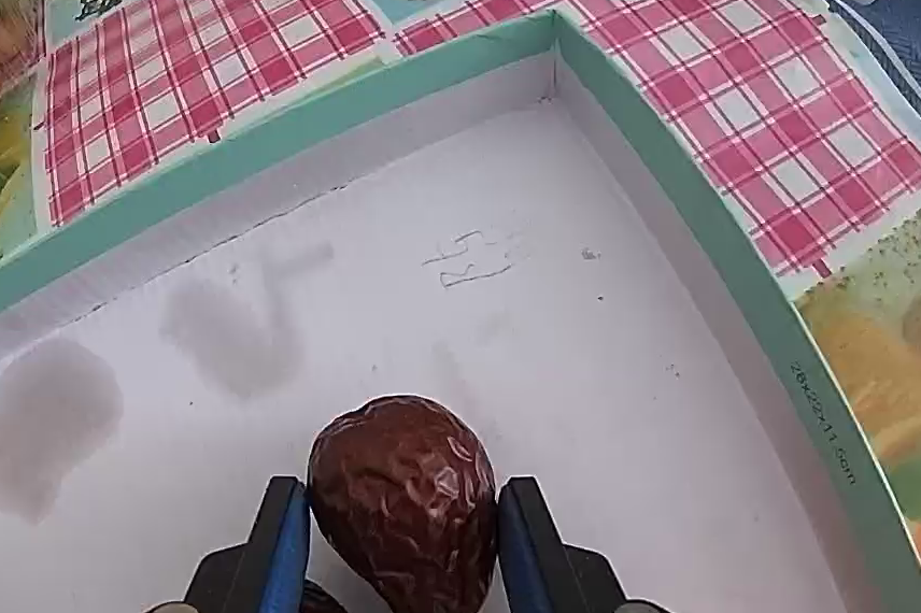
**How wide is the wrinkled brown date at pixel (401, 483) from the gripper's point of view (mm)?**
41

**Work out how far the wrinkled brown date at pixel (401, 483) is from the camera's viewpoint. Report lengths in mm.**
108

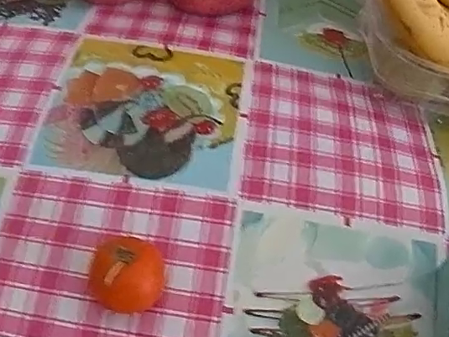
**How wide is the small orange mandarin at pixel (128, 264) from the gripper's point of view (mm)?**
33

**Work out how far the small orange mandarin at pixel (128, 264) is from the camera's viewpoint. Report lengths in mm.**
217

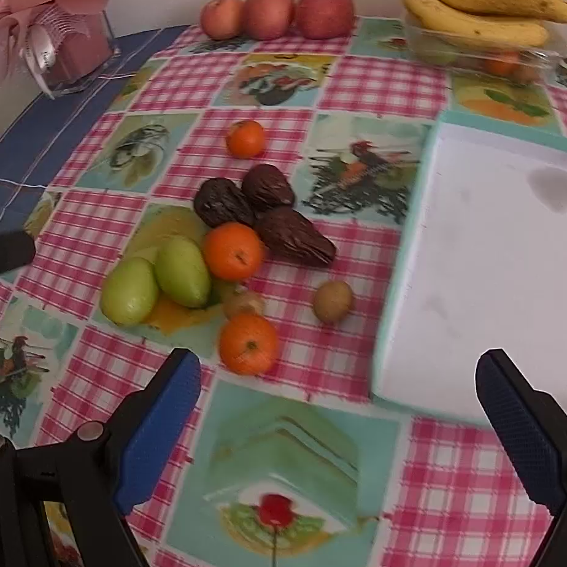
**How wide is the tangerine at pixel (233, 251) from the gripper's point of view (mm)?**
37

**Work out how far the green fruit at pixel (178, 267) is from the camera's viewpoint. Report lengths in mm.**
220

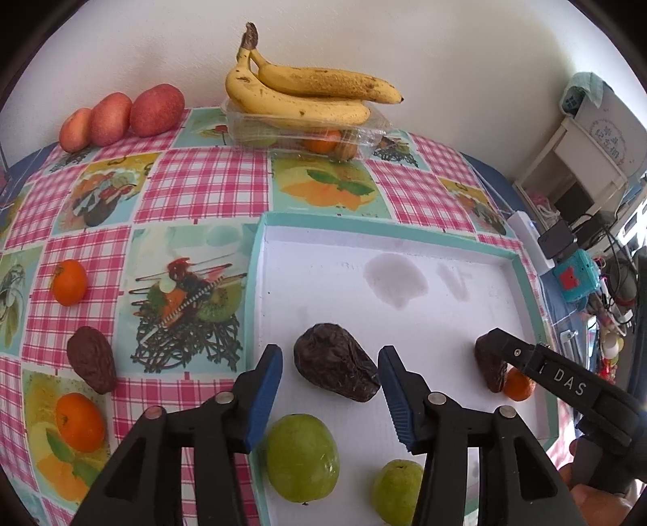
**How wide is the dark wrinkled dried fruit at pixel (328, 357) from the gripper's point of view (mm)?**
32

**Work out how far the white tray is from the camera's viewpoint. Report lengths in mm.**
179

